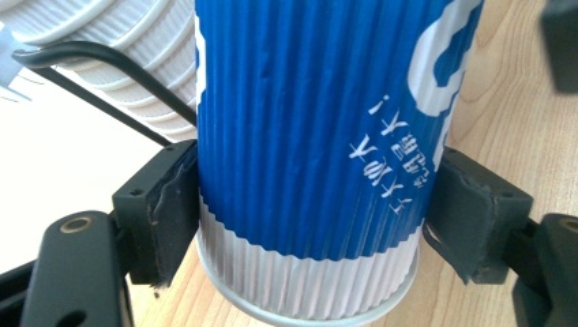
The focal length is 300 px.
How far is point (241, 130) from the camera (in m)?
0.065
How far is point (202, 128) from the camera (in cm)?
7.7
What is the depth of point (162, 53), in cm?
13.2
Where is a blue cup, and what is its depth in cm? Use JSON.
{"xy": [314, 136], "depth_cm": 6.1}
